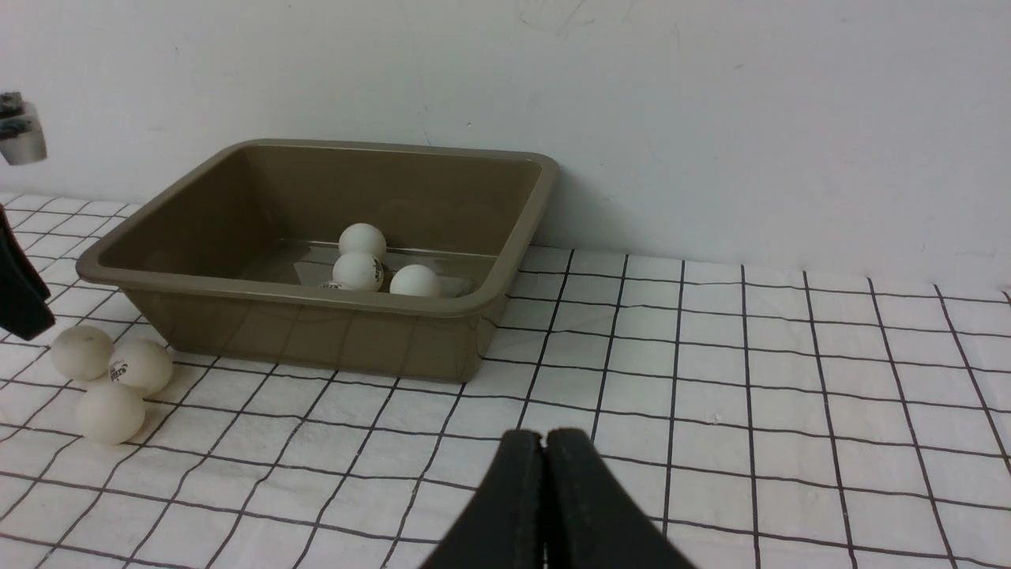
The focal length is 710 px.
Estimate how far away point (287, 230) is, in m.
0.672
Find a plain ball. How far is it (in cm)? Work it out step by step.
Pixel: (82, 346)
Endpoints: (71, 380), (89, 326)
Size in the image = √((89 - 71)² + (380 - 326)²) = 57 px
Physical size ≈ 3.8 cm
Depth = focal length · physical size / size in the image = 710 · 3.8 / 57 = 47.3 cm
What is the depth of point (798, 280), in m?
0.588
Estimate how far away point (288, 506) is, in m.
0.421
